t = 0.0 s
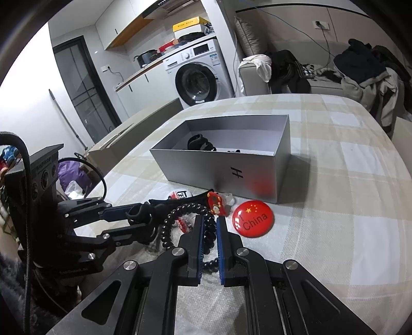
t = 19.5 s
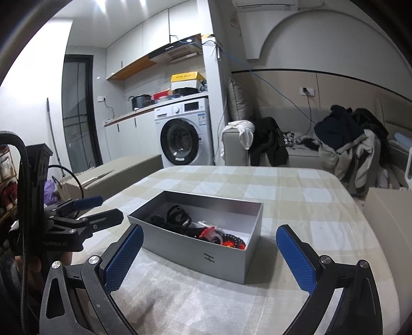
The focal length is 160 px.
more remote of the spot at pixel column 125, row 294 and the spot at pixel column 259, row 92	the spot at pixel column 259, row 92
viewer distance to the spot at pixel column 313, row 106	1362 millimetres
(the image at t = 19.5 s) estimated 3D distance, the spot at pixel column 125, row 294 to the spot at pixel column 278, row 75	2009 millimetres
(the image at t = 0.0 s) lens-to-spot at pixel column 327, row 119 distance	256 millimetres
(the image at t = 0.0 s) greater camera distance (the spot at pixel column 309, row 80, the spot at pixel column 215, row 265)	the spot at pixel column 309, row 80
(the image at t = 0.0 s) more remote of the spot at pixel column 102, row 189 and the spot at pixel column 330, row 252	the spot at pixel column 102, row 189
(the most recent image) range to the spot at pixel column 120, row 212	156 millimetres
